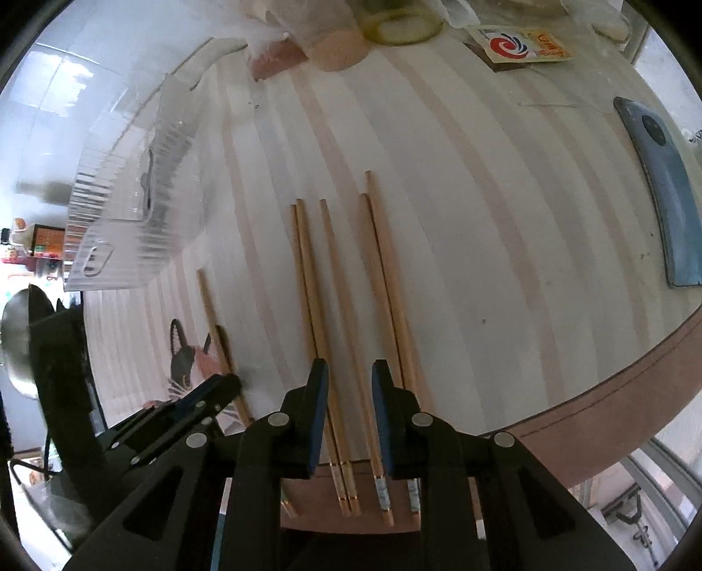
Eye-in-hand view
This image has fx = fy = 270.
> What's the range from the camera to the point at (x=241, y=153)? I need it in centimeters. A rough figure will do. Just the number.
20
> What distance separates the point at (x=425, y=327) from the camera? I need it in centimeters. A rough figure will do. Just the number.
15
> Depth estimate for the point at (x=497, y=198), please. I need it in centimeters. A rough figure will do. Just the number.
13
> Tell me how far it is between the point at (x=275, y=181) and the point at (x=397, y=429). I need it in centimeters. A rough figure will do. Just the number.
18
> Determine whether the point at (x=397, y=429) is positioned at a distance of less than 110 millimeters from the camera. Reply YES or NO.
YES.
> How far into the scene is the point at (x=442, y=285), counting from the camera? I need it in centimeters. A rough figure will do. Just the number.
14
